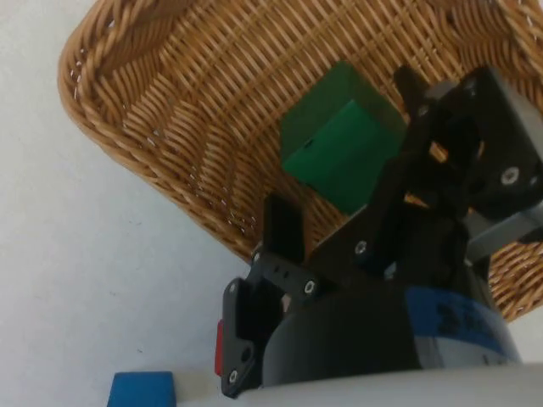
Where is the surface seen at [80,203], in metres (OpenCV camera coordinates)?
(-0.129, -0.006, 0.346)

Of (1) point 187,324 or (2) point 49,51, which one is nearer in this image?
(2) point 49,51

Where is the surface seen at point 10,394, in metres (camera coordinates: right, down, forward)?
(-0.238, 0.165, 0.472)

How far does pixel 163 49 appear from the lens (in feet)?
0.889

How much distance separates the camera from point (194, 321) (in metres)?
0.419

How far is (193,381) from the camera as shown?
46.7cm

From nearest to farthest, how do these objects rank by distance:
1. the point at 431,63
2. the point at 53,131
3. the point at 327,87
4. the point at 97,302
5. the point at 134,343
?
the point at 327,87 < the point at 431,63 < the point at 53,131 < the point at 97,302 < the point at 134,343

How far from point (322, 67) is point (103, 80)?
4.52 inches

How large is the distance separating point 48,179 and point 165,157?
11.6cm

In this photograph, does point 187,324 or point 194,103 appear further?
point 187,324

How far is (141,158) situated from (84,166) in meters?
0.097

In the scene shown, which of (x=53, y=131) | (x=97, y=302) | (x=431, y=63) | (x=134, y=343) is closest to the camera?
(x=431, y=63)

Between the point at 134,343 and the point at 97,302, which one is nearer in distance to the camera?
the point at 97,302

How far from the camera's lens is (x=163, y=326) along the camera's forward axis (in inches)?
16.60

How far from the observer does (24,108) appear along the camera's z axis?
1.002 feet

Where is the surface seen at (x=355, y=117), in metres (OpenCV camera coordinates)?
(0.037, -0.043, 0.231)

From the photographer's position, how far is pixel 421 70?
0.285 metres

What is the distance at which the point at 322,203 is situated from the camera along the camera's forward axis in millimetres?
333

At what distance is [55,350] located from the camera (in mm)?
435

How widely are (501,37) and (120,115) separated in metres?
0.182

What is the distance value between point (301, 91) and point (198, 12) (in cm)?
6.8

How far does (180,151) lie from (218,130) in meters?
0.035

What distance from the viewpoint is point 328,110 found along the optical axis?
24.1cm
